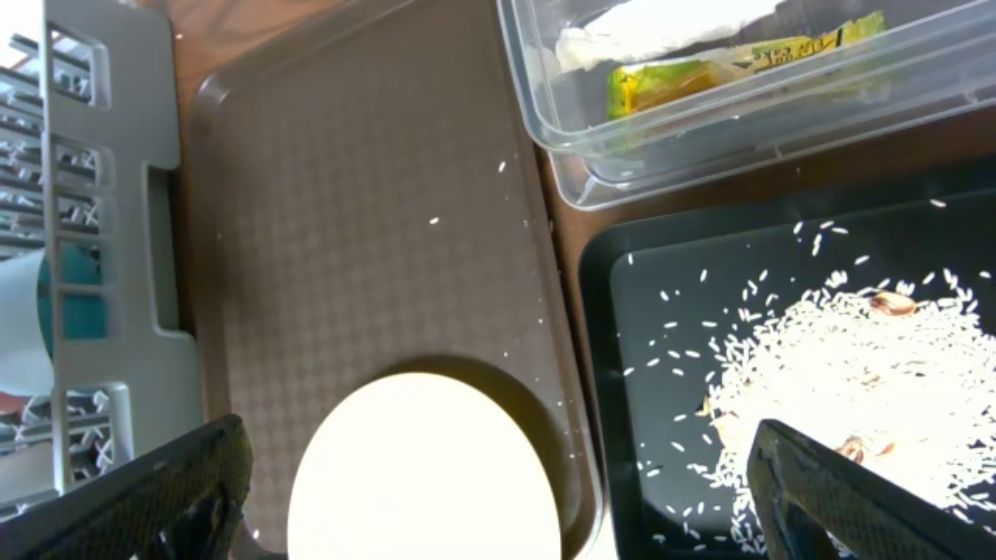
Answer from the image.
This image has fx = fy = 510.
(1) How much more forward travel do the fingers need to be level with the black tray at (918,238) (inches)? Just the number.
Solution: 6.1
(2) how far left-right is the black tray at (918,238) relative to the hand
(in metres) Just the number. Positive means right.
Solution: 0.203
